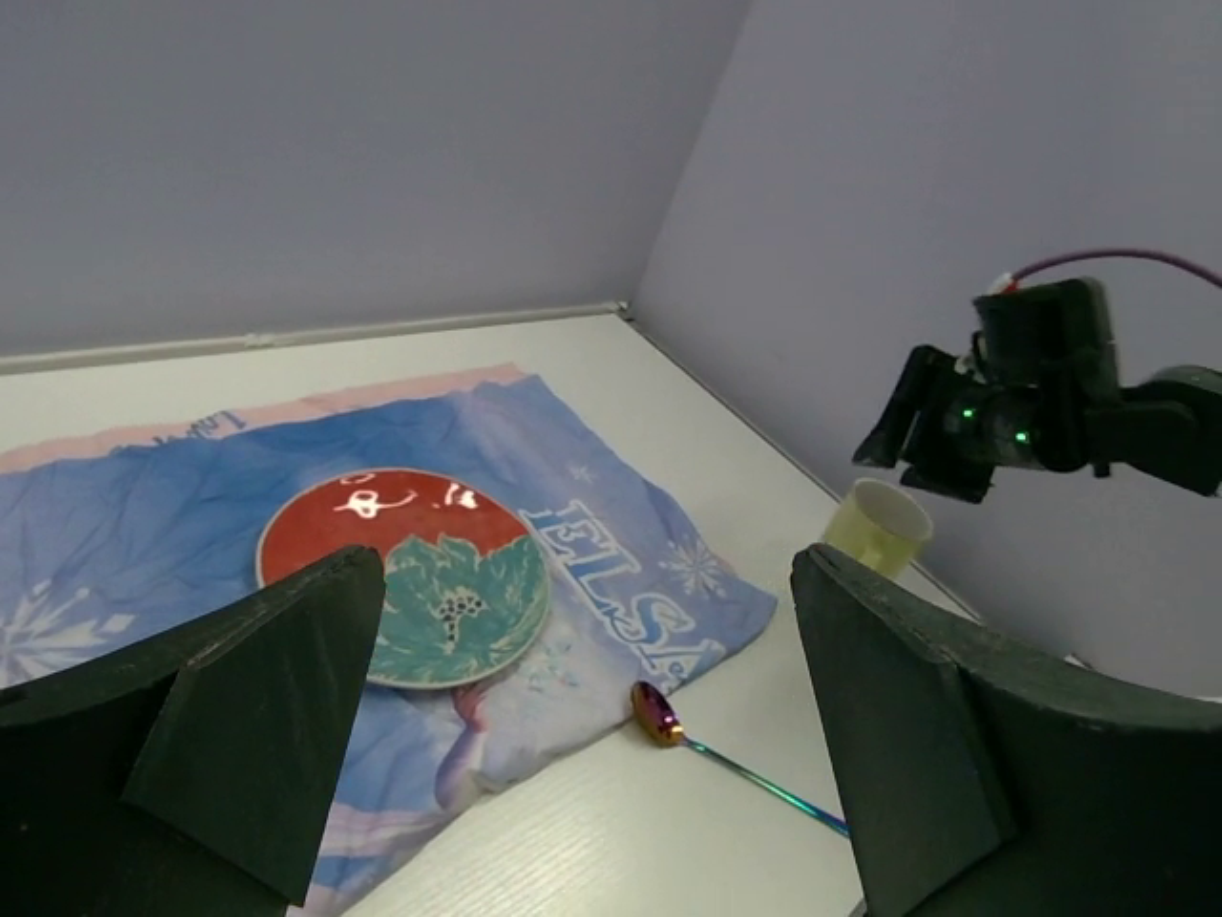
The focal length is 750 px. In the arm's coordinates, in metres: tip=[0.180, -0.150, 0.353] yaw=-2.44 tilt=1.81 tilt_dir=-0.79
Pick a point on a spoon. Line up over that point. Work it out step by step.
Spoon: at (652, 707)
Spot straight below the gripper: below the image
Error right in the image ≈ 0.146 m
Error up in the image ≈ 0.219 m
Image right, in the arm's axes = (cos(yaw), sin(yaw)) = (cos(-2.44), sin(-2.44)) = (-0.764, -0.645)
Image up, in the arm's axes = (-sin(yaw), cos(yaw)) = (0.645, -0.764)
Move = error right × image right + error up × image up = 0.146 × (-0.764, -0.645) + 0.219 × (0.645, -0.764) = (0.030, -0.261) m
Goal = tip + move = (0.180, -0.150) + (0.030, -0.261) = (0.210, -0.411) m
Length of the move = √(0.030² + (-0.261)²) = 0.263 m
Already lined up (within 0.02 m)? 0.263 ≥ 0.02, so no
